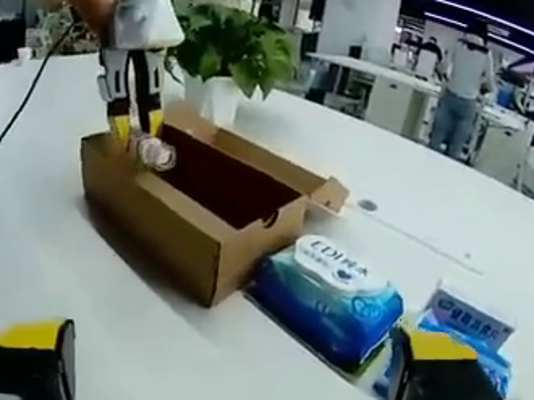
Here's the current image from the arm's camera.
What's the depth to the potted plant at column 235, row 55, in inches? 29.9 in
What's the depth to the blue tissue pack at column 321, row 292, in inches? 12.1 in
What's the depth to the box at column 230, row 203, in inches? 19.3 in
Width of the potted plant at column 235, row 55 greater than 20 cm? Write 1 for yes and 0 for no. 1
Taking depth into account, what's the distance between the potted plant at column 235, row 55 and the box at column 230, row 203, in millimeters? 411 mm
